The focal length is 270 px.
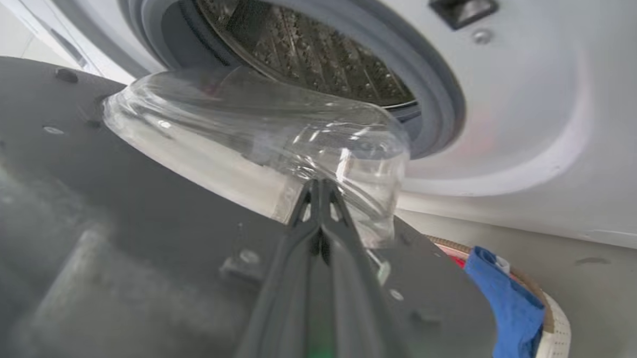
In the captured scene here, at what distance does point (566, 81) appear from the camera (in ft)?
0.420

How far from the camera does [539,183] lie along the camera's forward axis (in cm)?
23.6

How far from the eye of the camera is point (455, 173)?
12.39 inches

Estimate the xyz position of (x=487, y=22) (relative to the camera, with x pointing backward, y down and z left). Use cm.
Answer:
(-11.6, -7.0, -7.6)

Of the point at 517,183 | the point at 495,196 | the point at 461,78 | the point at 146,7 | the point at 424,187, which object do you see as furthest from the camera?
the point at 424,187

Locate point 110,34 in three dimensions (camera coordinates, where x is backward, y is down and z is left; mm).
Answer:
(-266, -151, 217)

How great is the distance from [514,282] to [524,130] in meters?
0.234

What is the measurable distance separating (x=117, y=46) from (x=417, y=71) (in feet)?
1.071

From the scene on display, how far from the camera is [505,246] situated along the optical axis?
0.487m

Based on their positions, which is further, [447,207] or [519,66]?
[447,207]

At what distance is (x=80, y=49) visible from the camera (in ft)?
1.020

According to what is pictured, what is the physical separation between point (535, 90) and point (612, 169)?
0.272 ft

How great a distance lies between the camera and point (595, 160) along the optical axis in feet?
0.542

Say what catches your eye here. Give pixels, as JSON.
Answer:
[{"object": "clear glass bowl", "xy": [252, 137]}, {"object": "drum", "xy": [307, 50]}]

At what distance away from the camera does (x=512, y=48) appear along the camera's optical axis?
0.124 m

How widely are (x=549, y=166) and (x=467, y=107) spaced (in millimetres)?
91

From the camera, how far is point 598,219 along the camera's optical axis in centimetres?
25.6

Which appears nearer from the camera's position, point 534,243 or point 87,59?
point 87,59
